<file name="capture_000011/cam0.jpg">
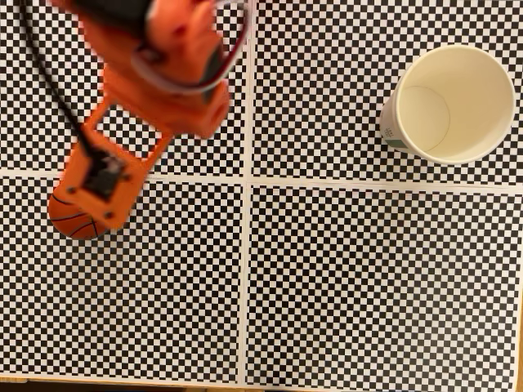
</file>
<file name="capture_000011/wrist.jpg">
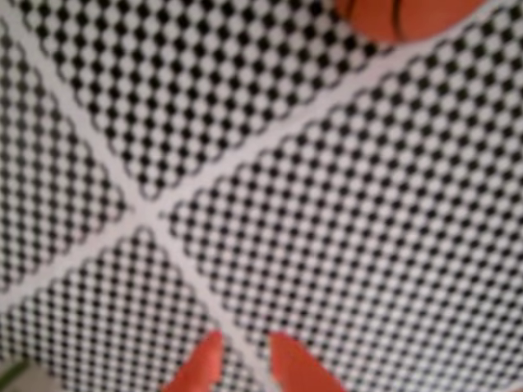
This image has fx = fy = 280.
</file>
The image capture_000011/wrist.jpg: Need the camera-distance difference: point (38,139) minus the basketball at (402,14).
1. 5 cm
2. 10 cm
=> 1. 5 cm
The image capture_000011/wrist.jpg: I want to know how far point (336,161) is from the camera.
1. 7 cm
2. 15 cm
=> 2. 15 cm
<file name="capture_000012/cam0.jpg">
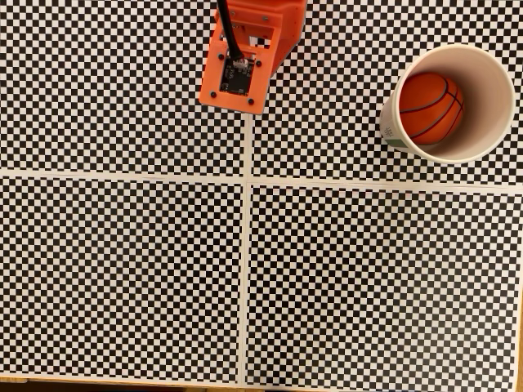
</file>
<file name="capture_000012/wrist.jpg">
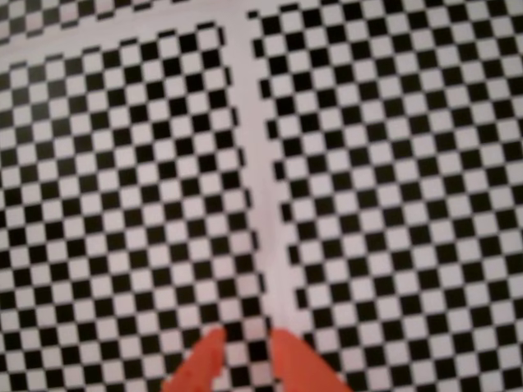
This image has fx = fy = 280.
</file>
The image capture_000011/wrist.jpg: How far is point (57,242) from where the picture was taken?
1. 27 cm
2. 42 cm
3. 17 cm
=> 3. 17 cm
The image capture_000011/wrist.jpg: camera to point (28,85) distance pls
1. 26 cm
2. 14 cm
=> 2. 14 cm
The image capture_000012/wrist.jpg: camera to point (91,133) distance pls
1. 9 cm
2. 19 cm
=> 1. 9 cm
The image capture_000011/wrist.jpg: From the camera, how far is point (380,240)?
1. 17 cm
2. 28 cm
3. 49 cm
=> 1. 17 cm
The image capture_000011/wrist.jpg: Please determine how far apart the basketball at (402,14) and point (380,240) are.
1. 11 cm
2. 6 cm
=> 1. 11 cm
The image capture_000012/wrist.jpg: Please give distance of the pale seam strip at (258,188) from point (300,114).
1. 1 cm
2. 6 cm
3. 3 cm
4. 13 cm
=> 3. 3 cm
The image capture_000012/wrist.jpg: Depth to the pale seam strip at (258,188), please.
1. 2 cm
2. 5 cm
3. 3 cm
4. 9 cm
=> 4. 9 cm
